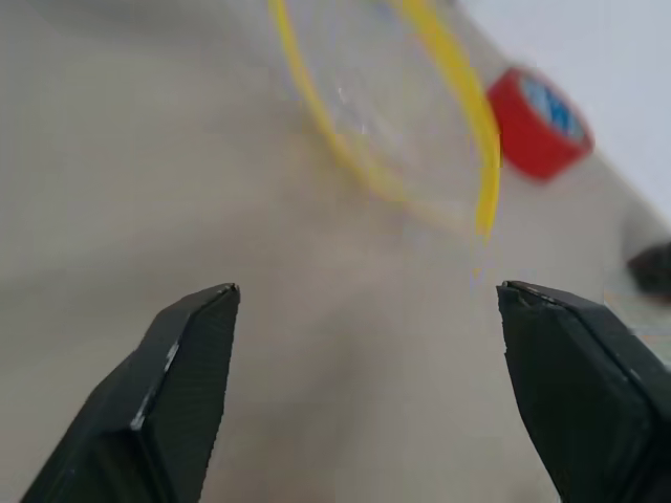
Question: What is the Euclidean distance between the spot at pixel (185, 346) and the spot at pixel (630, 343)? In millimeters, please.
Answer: Roughly 71 mm.

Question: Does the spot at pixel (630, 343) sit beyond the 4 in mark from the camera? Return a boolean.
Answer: false

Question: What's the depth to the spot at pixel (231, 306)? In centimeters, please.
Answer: Roughly 9.6 cm from the viewpoint.

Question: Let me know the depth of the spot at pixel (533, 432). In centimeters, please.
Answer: Somewhere near 7.9 cm.

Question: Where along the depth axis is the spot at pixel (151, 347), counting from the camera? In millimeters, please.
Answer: Roughly 66 mm from the viewpoint.

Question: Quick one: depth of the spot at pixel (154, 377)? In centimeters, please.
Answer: Depth: 6.0 cm.

